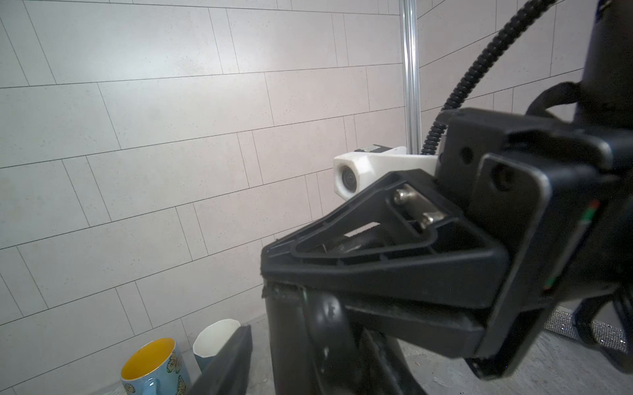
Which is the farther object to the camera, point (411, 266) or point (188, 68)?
point (188, 68)

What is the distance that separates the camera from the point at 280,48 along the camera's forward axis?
56.9 centimetres

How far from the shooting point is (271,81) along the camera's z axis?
1.863 ft

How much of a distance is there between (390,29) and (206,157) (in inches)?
25.60

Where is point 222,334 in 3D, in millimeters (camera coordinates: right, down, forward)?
(-184, 252, 412)

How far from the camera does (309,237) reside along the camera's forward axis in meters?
0.101

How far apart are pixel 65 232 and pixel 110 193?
0.347 ft

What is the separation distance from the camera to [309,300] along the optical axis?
3.29 inches

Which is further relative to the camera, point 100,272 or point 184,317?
point 184,317

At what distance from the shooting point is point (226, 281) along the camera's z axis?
566mm

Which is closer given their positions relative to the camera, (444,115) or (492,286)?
(492,286)

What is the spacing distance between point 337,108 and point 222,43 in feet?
1.055

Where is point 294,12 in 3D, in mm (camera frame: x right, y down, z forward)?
(-58, -431, 577)

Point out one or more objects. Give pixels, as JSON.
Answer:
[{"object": "mug", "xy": [291, 342]}]

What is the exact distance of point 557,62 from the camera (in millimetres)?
483

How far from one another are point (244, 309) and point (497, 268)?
0.647 m

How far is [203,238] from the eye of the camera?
532mm

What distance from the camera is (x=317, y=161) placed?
2.131 ft
